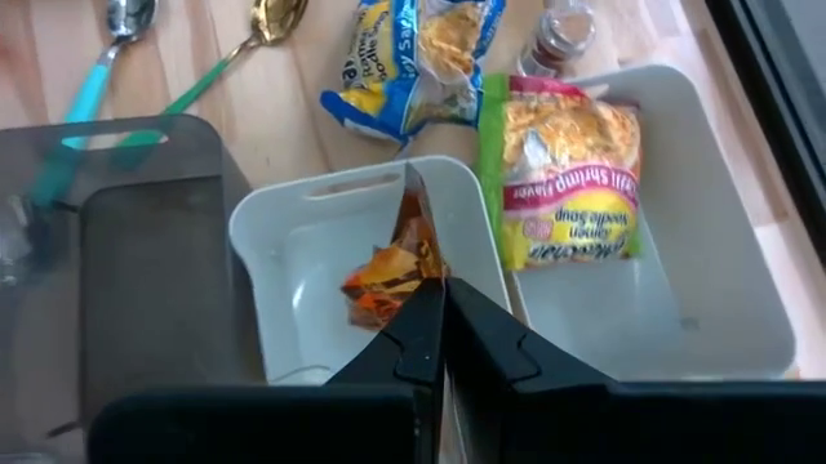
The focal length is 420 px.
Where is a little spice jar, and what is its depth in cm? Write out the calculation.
Position in the image: (560, 39)
Endpoints: (536, 29), (583, 53)
Span in pixels = sqrt((583 - 536)^2 + (53 - 29)^2) = 53 px
Physical span: about 3.6 cm
Depth = focal length * physical span / span in pixels = 420 * 3.6 / 53 = 28.5 cm
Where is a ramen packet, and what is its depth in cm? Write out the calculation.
Position in the image: (560, 155)
Endpoints: (555, 262), (561, 83)
Span in pixels = sqrt((561 - 555)^2 + (262 - 83)^2) = 179 px
Physical span: about 10.4 cm
Depth = focal length * physical span / span in pixels = 420 * 10.4 / 179 = 24.4 cm
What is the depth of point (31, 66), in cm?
31.3
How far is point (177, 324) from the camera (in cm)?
28.8
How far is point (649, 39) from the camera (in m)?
0.349
